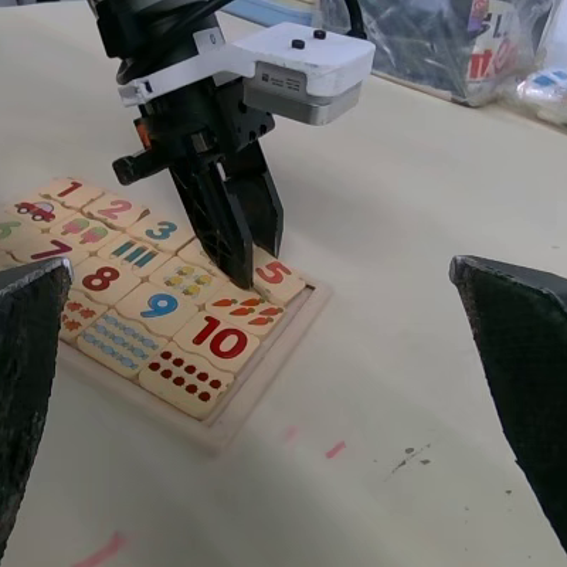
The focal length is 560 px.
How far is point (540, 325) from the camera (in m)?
0.075
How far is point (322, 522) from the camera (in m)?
0.200
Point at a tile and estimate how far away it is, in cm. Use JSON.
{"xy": [184, 379], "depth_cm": 24.5}
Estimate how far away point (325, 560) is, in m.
0.189
